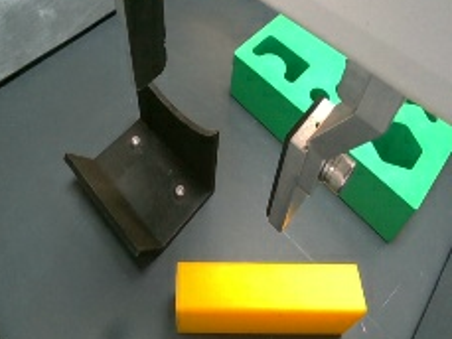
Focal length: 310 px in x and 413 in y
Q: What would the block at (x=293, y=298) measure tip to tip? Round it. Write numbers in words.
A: fifteen centimetres
